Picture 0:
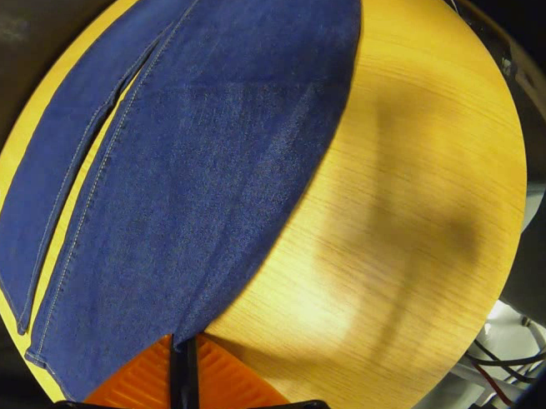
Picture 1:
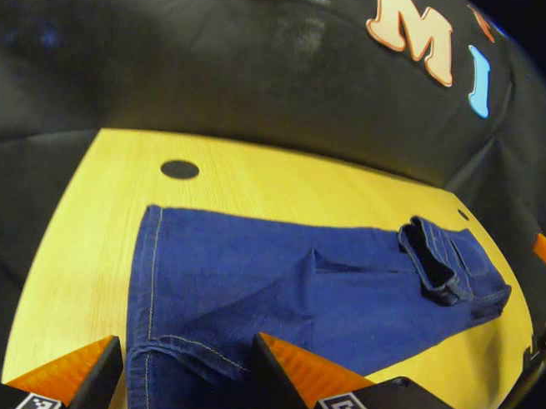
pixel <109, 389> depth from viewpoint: 7.5 centimetres
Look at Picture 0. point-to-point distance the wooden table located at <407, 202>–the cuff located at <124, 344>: 19.0 centimetres
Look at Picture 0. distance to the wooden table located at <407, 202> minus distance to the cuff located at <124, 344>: -2.1 centimetres
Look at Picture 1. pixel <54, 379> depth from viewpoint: 5.3 centimetres
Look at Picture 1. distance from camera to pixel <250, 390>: 11.3 centimetres
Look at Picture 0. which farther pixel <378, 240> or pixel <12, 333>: pixel <12, 333>
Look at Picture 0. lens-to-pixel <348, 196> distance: 12.1 centimetres
